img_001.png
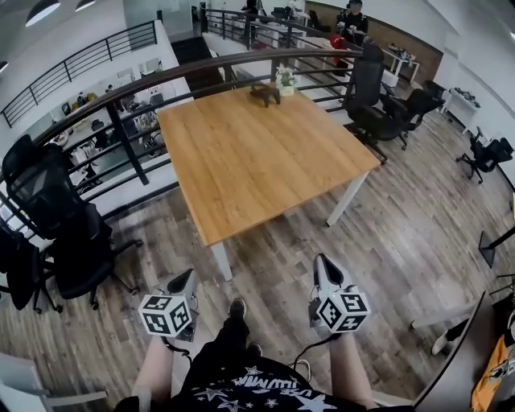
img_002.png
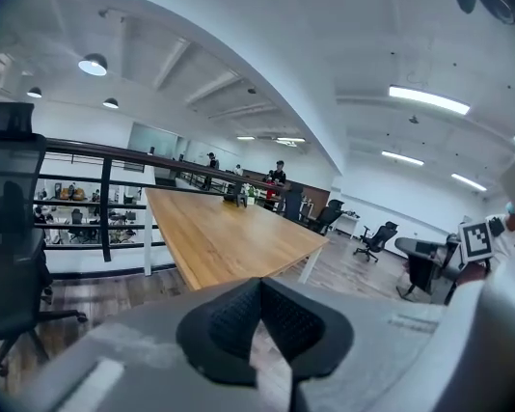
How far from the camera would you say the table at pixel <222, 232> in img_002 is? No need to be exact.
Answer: 0.6 metres
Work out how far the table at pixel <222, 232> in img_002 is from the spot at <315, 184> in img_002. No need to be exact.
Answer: 5.5 metres
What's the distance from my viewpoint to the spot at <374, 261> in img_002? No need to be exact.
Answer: 3.0 metres
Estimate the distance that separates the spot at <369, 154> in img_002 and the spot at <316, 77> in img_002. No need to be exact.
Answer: 3.8 metres
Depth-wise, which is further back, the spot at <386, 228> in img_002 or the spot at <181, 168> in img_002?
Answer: the spot at <386, 228> in img_002
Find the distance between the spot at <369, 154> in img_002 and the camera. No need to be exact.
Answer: 4.2 metres
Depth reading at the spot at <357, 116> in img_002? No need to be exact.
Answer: 2.9 metres
